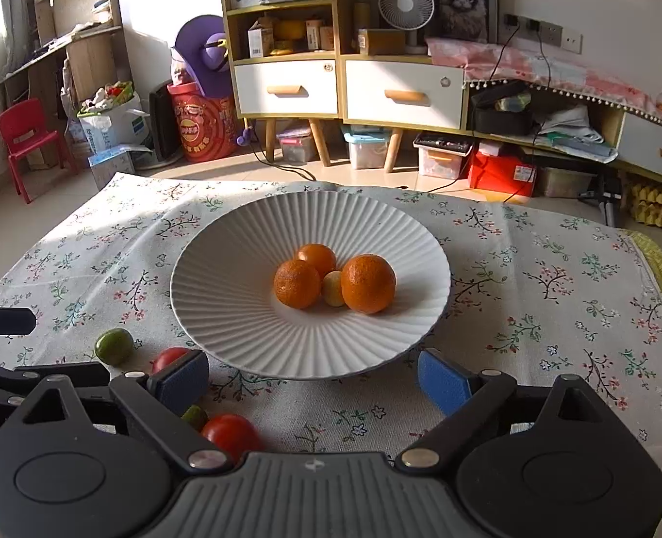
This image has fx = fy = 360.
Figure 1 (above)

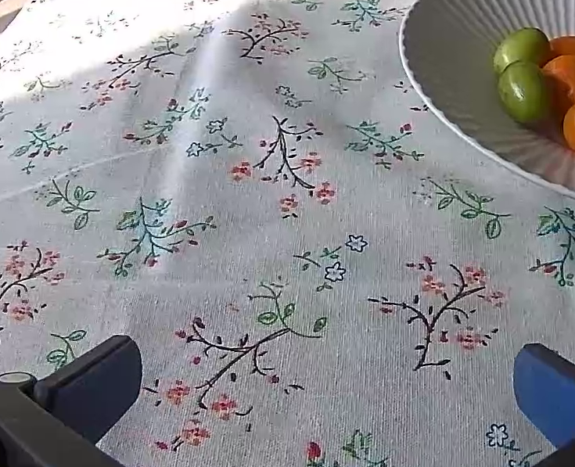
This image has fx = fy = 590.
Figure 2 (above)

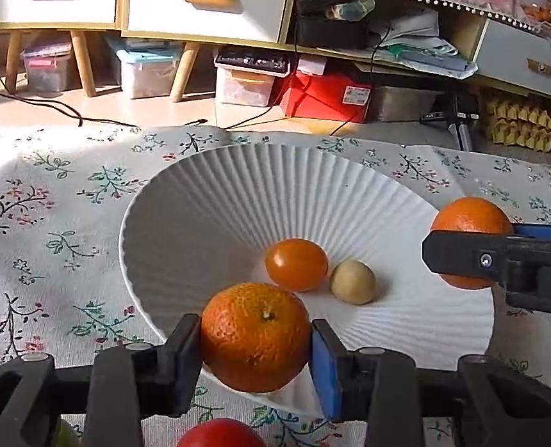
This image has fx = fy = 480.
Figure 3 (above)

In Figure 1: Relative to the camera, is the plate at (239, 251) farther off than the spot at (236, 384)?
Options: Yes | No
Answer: Yes
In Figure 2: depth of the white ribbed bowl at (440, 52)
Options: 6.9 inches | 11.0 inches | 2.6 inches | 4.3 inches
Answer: 11.0 inches
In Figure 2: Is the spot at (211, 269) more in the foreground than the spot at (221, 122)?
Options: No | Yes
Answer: Yes
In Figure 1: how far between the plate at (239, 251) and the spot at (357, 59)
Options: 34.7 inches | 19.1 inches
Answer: 34.7 inches
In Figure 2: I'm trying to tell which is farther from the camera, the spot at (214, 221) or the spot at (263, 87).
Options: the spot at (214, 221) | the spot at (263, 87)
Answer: the spot at (263, 87)
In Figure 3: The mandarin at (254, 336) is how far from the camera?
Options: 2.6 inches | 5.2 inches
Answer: 5.2 inches
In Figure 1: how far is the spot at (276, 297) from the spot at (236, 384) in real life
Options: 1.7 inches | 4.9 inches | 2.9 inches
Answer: 2.9 inches
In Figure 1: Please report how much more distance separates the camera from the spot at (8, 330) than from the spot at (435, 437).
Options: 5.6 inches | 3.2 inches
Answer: 3.2 inches
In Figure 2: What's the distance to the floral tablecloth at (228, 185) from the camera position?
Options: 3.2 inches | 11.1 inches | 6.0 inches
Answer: 11.1 inches
